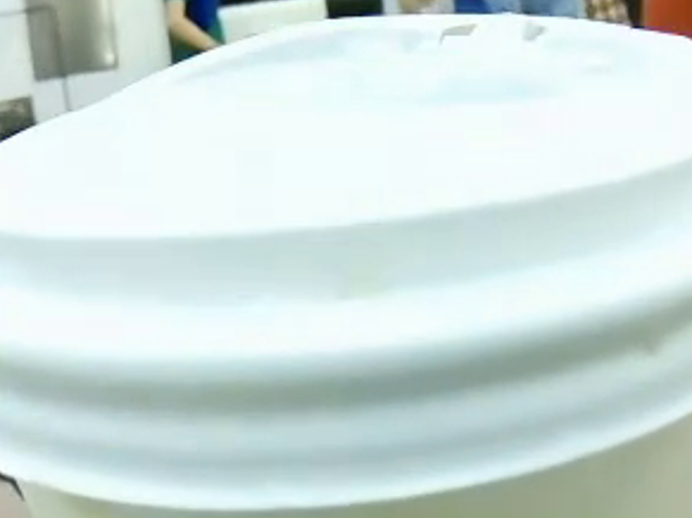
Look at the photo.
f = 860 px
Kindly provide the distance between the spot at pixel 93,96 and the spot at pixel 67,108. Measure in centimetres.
~21.2 centimetres
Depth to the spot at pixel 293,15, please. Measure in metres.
~5.115 metres
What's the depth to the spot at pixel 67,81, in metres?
~6.091 metres
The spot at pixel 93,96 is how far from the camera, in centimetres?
~618.5 centimetres
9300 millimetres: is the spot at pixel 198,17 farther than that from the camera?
no
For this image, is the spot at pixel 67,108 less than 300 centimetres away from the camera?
no
